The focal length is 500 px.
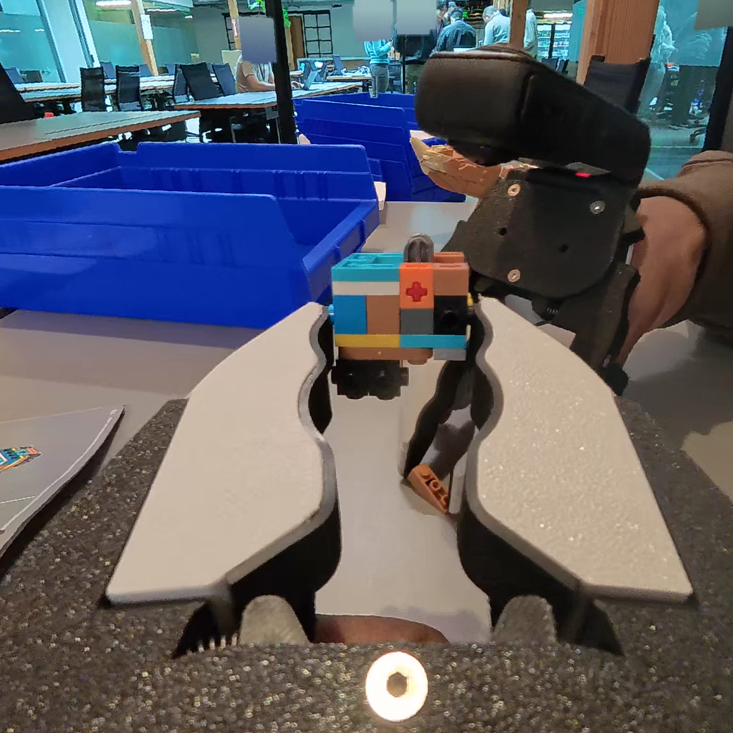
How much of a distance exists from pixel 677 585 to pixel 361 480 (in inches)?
7.44

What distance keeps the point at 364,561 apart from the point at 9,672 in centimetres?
15.9

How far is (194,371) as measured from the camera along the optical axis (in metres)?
0.339

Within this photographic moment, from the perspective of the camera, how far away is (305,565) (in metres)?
0.074

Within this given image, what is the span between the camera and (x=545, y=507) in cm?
7.2

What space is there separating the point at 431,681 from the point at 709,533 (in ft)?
0.144

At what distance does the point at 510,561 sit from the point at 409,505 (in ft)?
0.540

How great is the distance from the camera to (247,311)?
1.229 ft

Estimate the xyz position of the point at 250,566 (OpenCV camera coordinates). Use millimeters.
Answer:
(-15, 26, 68)

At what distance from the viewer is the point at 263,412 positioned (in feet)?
0.301

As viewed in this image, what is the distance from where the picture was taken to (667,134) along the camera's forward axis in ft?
14.782

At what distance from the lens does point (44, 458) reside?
258 mm

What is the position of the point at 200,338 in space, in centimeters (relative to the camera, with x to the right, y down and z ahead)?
(-12.0, -2.1, 37.6)

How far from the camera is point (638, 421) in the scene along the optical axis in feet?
0.277

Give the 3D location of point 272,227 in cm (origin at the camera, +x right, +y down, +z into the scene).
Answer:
(-5.9, -8.9, 32.2)

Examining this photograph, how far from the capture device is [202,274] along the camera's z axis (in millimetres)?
363
